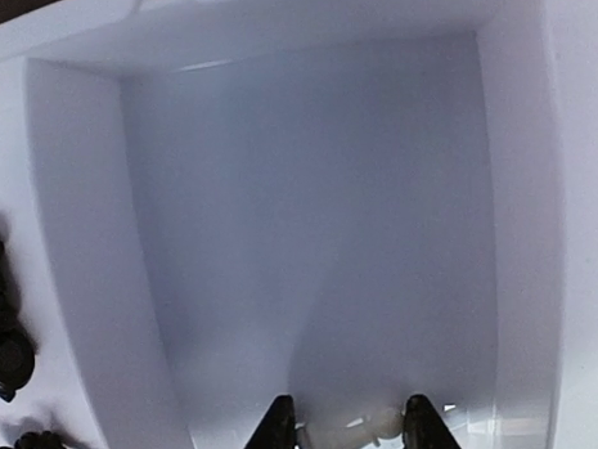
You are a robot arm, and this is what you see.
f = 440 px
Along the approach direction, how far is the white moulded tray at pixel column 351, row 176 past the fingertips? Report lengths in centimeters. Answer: Around 1.9 centimeters
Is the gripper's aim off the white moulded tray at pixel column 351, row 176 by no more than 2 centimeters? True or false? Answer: False
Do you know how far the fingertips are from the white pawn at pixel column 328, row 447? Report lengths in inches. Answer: Around 0.5 inches
